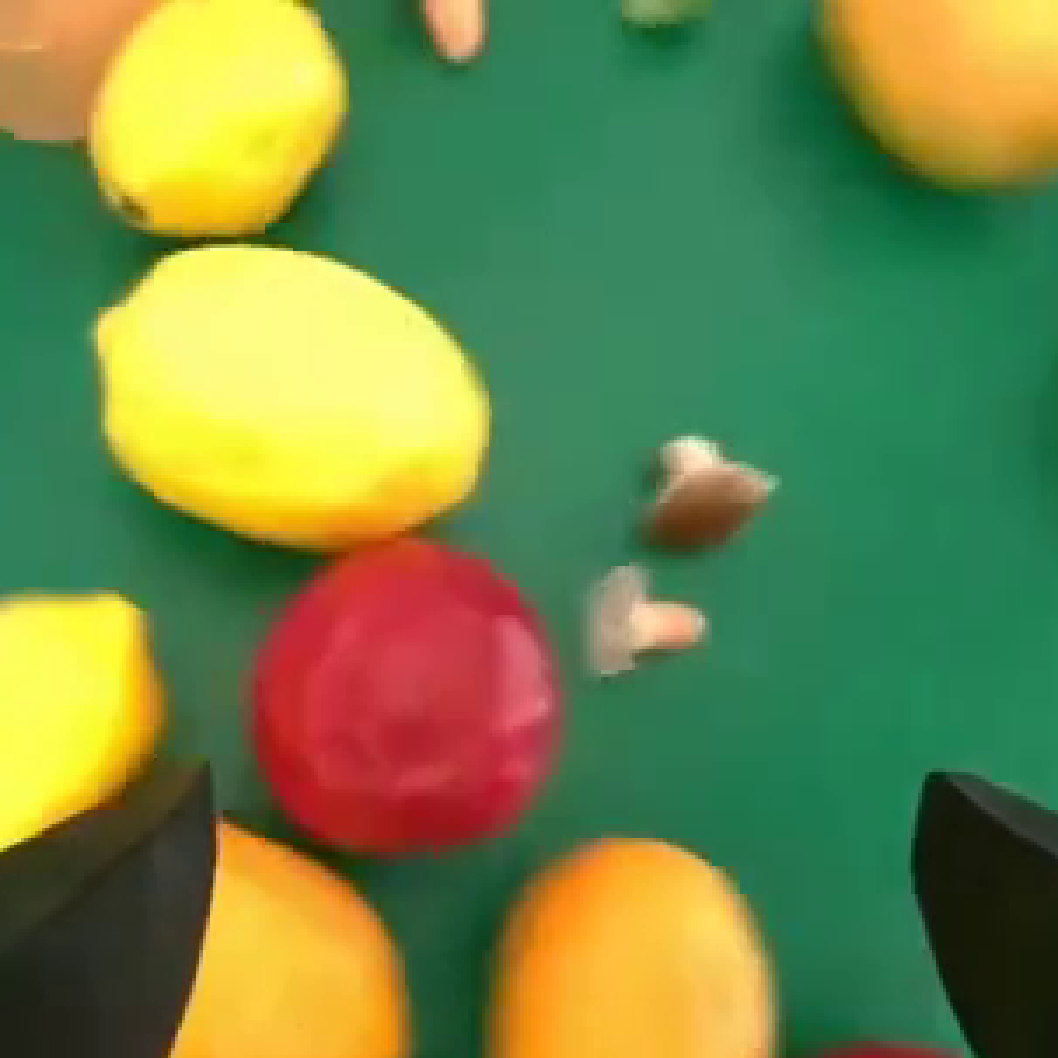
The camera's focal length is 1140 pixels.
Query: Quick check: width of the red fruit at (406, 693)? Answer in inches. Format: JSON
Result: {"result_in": 2.4}
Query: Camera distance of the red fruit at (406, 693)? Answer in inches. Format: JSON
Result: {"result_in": 8.6}
